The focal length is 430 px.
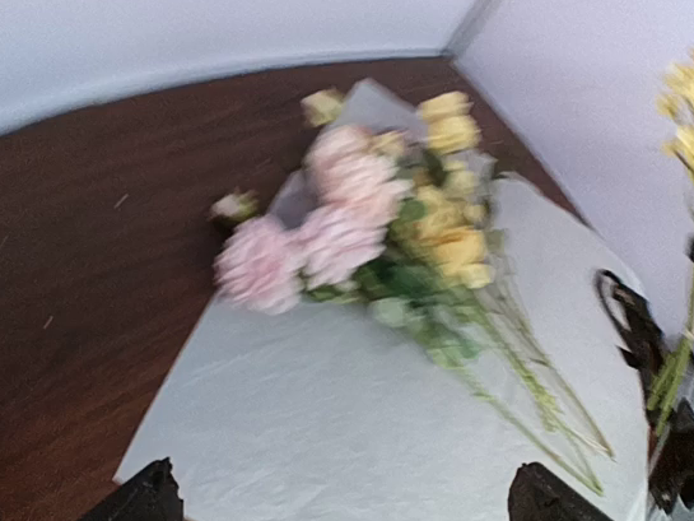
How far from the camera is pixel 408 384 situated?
0.357 meters

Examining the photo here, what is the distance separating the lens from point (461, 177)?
42.5 cm

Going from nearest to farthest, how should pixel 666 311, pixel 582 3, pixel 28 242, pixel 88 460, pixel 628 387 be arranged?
pixel 88 460 → pixel 28 242 → pixel 628 387 → pixel 582 3 → pixel 666 311

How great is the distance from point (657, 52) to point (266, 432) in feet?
2.351

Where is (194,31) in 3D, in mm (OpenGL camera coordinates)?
(-172, 260, -417)

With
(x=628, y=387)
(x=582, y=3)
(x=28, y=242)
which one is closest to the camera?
(x=28, y=242)

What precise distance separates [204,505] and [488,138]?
0.606 meters

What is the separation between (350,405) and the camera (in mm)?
328

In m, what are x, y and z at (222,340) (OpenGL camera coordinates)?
(-0.096, -0.062, -0.316)

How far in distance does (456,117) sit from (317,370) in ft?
0.977

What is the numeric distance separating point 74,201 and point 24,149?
0.092 meters

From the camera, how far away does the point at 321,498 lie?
28.1cm

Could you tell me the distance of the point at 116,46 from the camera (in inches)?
14.45

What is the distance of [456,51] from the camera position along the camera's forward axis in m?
0.753

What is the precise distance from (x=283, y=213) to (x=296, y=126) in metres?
0.129

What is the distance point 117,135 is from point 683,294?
33.37 inches

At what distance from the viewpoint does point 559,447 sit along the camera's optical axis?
1.259ft

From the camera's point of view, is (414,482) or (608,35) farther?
(608,35)

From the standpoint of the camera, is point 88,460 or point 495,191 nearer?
point 88,460

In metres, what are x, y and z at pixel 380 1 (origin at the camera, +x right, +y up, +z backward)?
(0.050, 0.384, -0.558)

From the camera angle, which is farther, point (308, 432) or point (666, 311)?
point (666, 311)

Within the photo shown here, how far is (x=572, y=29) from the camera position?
1.877 feet

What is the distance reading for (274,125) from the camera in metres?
0.459
